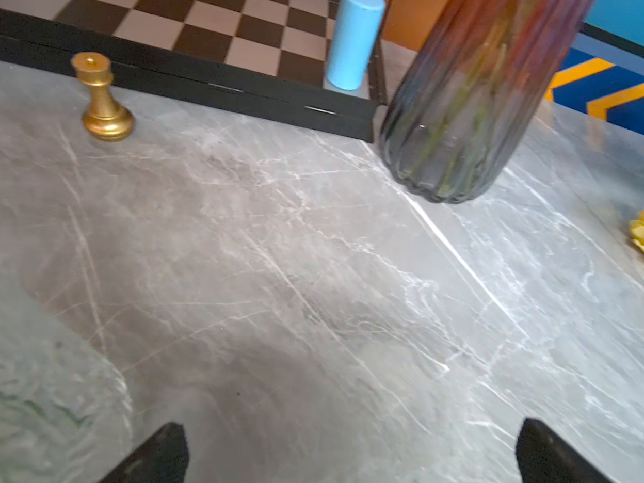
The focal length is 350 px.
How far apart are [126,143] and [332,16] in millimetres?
212

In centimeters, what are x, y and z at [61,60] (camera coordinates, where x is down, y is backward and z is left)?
(-11.8, -26.1, 18.0)

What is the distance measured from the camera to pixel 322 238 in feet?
0.770

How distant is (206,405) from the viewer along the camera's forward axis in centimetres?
17.0

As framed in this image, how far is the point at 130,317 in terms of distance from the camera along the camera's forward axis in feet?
0.612

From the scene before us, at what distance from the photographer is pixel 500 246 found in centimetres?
26.3

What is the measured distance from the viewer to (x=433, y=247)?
248mm

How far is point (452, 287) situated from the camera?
0.761 ft

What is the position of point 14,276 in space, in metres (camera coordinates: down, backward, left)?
(0.017, -0.188, 0.151)

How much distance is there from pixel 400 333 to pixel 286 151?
0.154 meters

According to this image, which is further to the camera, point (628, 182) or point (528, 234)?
point (628, 182)

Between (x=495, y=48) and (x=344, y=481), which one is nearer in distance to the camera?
(x=344, y=481)

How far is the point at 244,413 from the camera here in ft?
0.560

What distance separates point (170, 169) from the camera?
24.2 cm

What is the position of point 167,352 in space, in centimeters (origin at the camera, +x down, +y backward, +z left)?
(5.2, -18.0, 7.5)

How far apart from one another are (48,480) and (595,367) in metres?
0.300

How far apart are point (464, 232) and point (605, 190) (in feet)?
0.667

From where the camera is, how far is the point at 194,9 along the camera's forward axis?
11.12 inches

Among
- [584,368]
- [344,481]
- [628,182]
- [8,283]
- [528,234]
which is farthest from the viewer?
[628,182]

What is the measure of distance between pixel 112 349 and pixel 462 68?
0.240 m

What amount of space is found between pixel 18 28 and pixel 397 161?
26.5cm

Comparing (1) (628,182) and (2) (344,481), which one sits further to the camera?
(1) (628,182)

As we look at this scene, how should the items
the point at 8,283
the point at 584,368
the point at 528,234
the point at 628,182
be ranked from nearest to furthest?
the point at 8,283, the point at 584,368, the point at 528,234, the point at 628,182
